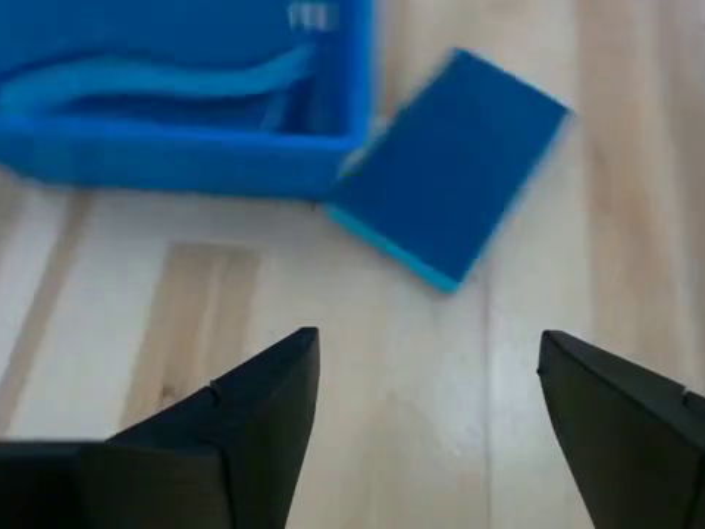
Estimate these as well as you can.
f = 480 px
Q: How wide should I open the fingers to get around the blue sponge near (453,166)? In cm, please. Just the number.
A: 6.3
